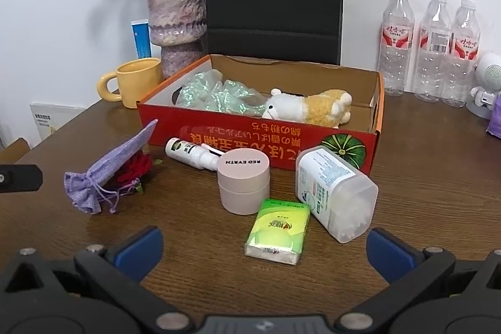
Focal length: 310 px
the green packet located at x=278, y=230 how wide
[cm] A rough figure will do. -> roughly 5 cm
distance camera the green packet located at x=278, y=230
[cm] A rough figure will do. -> roughly 29 cm
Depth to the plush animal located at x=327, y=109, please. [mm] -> roughly 428 mm
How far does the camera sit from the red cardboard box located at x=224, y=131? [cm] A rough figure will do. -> roughly 40 cm
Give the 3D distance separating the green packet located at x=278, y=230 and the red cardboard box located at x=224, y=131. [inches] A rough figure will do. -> roughly 6 in
